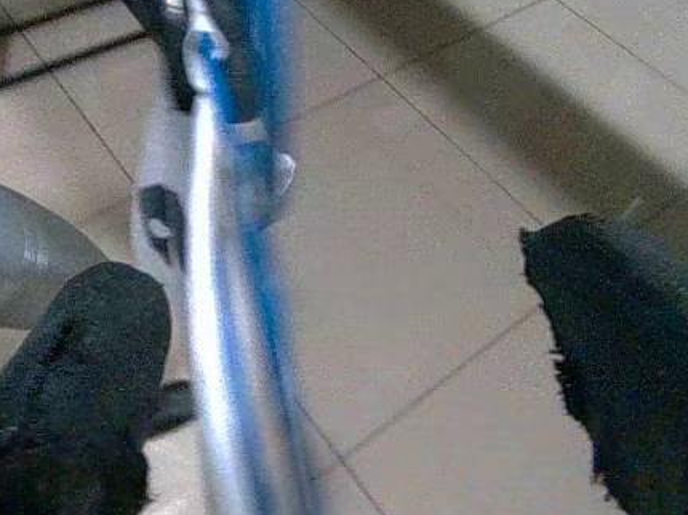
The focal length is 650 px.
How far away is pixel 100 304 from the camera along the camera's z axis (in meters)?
0.085

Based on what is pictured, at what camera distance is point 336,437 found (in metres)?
0.939

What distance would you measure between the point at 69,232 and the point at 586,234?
481 millimetres

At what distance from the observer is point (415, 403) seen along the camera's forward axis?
3.209 feet

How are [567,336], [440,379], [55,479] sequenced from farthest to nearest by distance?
[440,379] > [567,336] > [55,479]

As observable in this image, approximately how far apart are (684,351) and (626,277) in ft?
0.043

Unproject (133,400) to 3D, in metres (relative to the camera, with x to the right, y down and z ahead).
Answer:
(-0.027, 0.018, 0.082)

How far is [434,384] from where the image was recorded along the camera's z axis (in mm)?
995

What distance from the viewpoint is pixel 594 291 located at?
87 millimetres

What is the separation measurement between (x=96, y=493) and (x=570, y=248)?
7.2cm

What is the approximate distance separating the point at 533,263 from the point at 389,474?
0.850m

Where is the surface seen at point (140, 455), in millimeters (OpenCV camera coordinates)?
(-26, 25, 80)

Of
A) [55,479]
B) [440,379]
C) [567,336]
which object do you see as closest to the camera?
[55,479]

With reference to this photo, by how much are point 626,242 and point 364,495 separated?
0.879m

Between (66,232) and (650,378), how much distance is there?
1.621ft

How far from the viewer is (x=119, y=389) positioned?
7.8cm

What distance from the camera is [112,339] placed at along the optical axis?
0.082 m

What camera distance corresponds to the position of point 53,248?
0.472 meters

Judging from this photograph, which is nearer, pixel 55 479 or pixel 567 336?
pixel 55 479

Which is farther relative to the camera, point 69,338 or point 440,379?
point 440,379

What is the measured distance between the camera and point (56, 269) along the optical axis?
474 millimetres

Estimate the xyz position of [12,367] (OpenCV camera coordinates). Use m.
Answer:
(-0.038, 0.013, 0.073)
